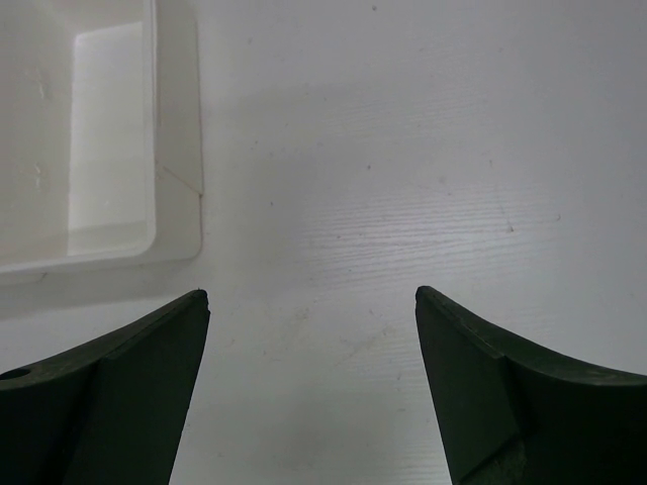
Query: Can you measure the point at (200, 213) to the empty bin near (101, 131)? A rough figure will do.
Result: 129 millimeters.
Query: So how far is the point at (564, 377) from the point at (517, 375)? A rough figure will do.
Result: 8 millimeters.
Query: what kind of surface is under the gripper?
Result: it's a flat, whitish surface with some scuffs and dark specks.
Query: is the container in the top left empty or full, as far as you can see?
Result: empty
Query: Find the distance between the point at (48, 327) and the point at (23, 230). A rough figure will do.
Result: 89 millimeters.
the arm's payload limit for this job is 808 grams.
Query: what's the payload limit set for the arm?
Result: the payload limit is 808 grams.
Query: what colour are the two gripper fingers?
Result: they're black or very dark grey.
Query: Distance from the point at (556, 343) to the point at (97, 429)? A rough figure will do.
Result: 310 millimeters.
